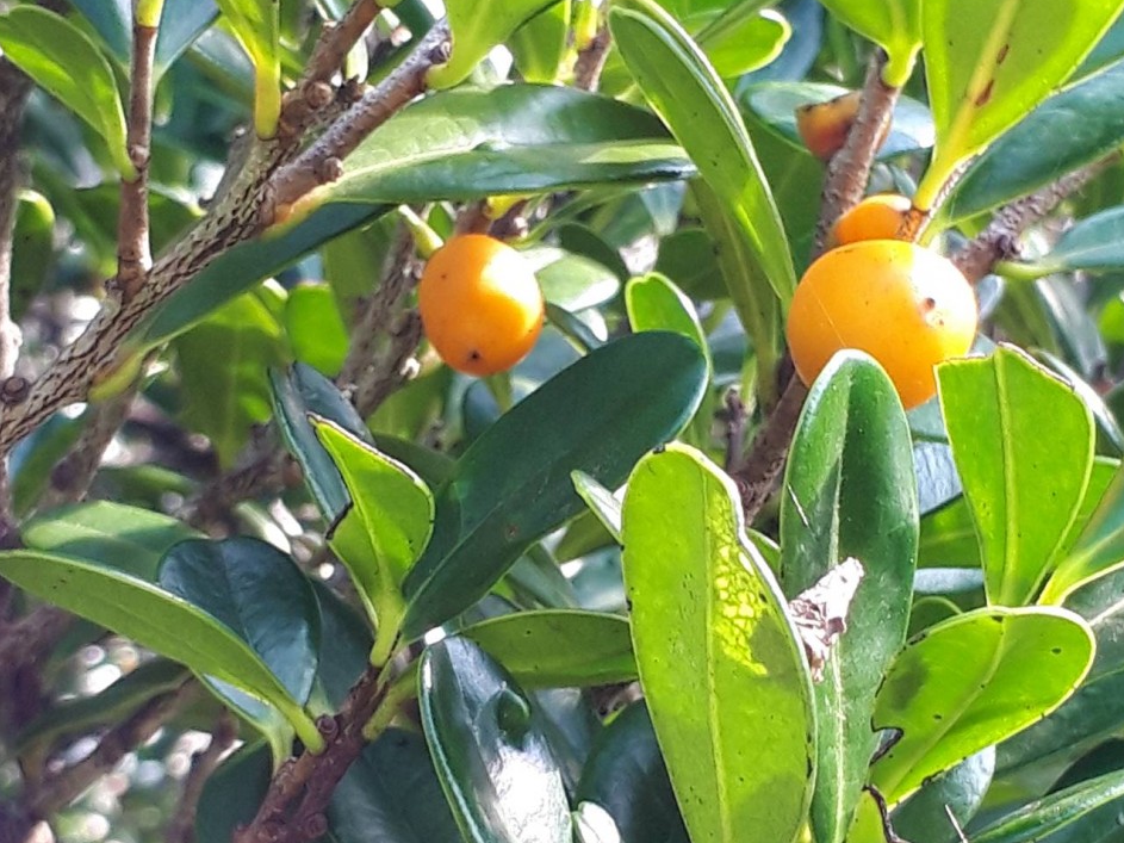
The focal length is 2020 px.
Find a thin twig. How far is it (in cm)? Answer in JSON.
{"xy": [359, 124], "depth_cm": 18.2}
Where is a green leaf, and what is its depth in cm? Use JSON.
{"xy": [508, 146], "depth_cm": 19.1}
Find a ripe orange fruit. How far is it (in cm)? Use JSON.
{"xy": [882, 312], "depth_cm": 18.0}
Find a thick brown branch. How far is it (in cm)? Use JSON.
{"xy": [857, 150], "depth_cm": 19.8}
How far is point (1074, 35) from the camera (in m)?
0.179
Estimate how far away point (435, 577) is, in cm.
18.0
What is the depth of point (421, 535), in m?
0.183
